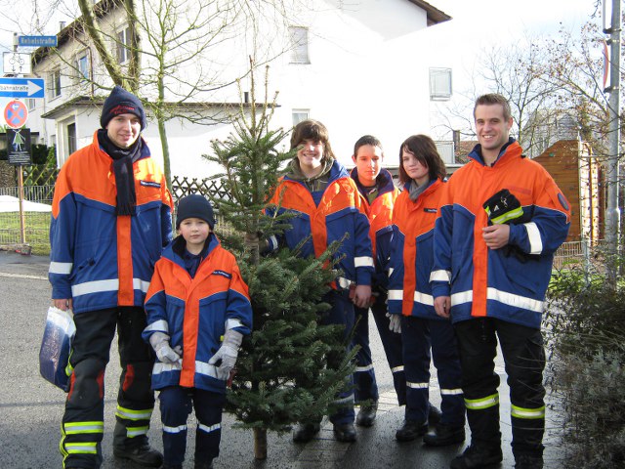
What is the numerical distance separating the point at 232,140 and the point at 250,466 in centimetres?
219

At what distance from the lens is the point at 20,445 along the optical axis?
5125 millimetres

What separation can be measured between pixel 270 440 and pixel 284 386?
0.90 meters

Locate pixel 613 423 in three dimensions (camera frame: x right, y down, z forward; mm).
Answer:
(1427, 895, 3340)

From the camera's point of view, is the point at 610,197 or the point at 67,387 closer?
the point at 67,387

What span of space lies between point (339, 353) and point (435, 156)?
1.63 metres

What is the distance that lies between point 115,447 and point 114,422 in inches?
34.3

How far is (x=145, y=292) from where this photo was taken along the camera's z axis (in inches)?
182

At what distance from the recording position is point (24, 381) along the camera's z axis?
6.87 metres

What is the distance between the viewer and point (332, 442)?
16.8ft

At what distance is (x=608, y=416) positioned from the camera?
3.32m

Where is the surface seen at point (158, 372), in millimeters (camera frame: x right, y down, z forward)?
(-935, 840, 4285)

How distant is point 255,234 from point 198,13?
36.7 ft

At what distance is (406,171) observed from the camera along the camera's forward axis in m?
5.31

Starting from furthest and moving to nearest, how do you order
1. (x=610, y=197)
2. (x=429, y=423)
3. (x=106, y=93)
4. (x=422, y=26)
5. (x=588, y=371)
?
(x=422, y=26) → (x=106, y=93) → (x=610, y=197) → (x=429, y=423) → (x=588, y=371)

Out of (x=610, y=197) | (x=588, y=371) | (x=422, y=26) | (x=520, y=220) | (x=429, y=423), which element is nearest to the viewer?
(x=588, y=371)

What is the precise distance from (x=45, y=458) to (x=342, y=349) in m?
2.19

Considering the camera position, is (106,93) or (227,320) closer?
(227,320)

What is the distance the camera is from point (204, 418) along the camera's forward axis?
4.34 m

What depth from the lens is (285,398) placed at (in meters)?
4.39

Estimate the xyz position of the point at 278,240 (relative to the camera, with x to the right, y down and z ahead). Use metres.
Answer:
(-0.25, 0.05, 5.21)

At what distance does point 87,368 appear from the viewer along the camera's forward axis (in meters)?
4.42
